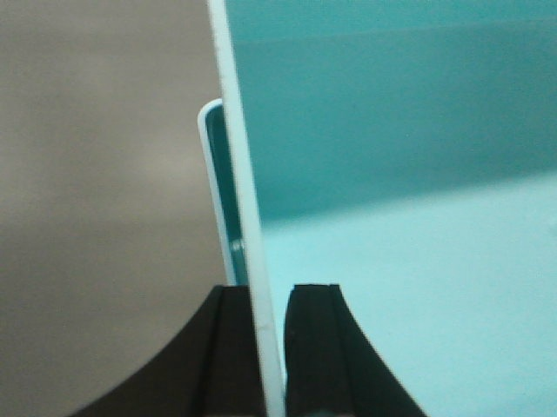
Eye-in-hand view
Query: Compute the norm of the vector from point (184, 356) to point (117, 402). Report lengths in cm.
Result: About 1.5 cm, straight-line.
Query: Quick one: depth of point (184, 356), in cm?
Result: 7.9 cm or so.
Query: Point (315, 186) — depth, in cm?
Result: Approximately 21.9 cm.
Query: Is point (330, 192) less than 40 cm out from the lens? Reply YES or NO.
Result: YES
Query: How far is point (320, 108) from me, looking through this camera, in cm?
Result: The camera is 21.4 cm from point (320, 108).
